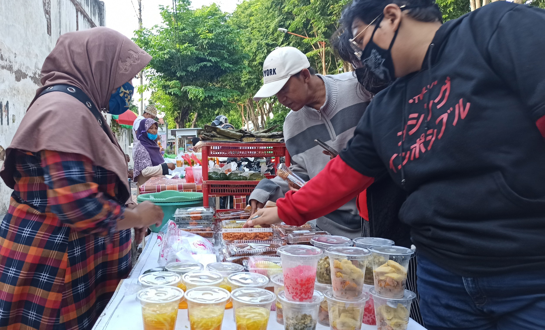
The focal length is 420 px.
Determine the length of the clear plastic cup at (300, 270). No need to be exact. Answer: 11cm end to end.
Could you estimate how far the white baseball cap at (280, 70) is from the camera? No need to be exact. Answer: I'd estimate 141cm.
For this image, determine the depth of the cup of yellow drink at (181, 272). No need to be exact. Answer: That's 99cm.
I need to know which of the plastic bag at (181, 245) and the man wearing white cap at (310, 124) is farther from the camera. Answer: The man wearing white cap.
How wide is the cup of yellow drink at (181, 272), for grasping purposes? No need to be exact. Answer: I'd estimate 9cm.
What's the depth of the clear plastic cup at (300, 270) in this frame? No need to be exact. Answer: Somewhere near 83cm.
